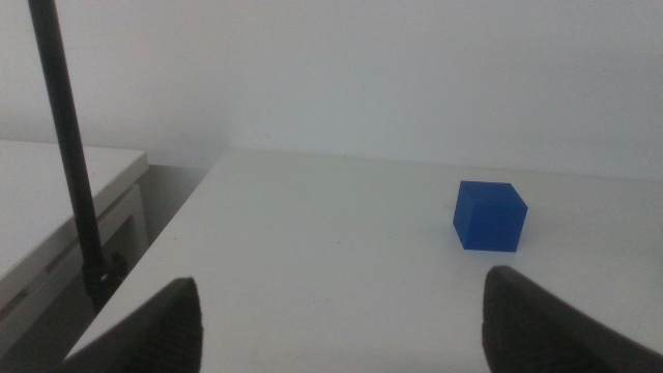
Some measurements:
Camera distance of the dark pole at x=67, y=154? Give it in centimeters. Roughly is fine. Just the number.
44

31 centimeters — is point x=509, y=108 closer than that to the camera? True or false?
false

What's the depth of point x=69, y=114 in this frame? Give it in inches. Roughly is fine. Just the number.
17

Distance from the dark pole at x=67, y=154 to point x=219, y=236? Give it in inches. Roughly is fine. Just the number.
6

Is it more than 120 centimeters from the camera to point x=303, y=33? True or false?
false

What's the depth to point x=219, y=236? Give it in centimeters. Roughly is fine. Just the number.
47

